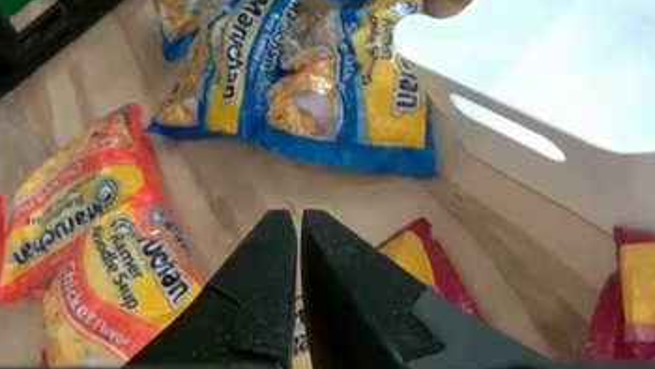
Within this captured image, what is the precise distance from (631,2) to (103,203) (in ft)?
1.097

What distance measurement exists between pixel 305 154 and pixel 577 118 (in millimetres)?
140

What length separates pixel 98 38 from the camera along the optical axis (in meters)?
0.607

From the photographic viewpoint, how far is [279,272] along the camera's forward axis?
8.0 centimetres

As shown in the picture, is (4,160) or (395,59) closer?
(395,59)

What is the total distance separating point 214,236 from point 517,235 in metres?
0.177

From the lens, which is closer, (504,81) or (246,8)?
(504,81)

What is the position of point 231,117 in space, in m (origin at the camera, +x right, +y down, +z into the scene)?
(-0.062, -0.043, 0.382)

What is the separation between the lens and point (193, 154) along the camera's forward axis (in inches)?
16.99

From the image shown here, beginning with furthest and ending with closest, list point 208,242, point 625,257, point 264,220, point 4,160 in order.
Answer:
point 4,160
point 208,242
point 625,257
point 264,220

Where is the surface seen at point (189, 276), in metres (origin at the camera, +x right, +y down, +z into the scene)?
(-0.076, 0.050, 0.331)

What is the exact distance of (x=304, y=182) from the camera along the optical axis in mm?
371

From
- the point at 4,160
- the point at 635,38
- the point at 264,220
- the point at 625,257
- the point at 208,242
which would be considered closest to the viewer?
the point at 264,220

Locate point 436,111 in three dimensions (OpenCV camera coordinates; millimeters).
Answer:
(61, -42, 354)

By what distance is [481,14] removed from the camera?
31.5cm

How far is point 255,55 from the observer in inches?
15.53

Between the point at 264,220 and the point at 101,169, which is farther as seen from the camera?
the point at 101,169

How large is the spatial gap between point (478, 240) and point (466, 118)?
0.194 ft

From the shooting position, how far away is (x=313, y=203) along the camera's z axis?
1.182 feet

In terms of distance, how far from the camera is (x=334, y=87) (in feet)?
1.189

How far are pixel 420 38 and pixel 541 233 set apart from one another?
105mm

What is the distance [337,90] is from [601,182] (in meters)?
0.156

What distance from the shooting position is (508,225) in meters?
0.303
